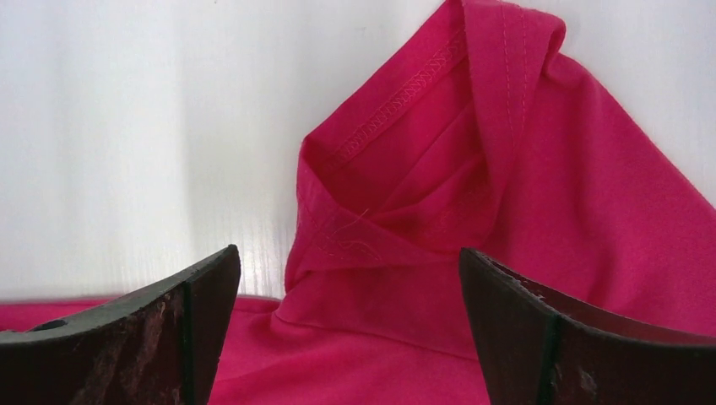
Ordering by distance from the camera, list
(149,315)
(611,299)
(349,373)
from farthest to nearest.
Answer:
(349,373) → (611,299) → (149,315)

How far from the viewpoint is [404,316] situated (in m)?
0.165

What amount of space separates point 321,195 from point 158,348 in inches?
3.79

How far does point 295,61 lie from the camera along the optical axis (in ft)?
0.572

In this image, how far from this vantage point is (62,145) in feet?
0.681

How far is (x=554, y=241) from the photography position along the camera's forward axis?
0.494ft

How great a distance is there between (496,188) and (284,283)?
10.8 cm

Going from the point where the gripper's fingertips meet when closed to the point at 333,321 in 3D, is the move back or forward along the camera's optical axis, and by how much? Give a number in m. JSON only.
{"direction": "forward", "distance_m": 0.022}

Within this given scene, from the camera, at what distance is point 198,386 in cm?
11.0

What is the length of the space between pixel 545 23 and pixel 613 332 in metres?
0.125

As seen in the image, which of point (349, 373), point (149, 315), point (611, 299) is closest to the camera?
point (149, 315)

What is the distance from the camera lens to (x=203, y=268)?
11.6 cm

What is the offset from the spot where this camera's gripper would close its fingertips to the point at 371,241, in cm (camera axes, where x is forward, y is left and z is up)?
(1.6, -1.0, 0.4)

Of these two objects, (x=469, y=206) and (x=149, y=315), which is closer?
(x=149, y=315)

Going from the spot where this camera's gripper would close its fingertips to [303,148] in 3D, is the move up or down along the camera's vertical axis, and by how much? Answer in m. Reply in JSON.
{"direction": "up", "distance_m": 0.047}

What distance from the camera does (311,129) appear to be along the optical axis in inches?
6.83

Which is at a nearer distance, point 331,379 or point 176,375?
point 176,375

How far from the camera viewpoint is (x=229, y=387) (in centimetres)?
18.6

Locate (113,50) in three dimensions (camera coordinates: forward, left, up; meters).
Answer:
(0.197, 0.134, 0.085)

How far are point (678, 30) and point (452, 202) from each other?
107mm

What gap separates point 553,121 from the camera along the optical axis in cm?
15.0

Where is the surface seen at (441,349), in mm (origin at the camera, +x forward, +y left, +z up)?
(162, -37, -64)

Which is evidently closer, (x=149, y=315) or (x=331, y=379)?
(x=149, y=315)

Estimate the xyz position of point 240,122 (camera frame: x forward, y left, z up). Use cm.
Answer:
(18.2, 5.9, 4.1)

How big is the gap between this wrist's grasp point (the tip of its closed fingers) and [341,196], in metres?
0.033

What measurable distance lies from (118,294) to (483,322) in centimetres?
19.4

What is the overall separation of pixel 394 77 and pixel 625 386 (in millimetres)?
138
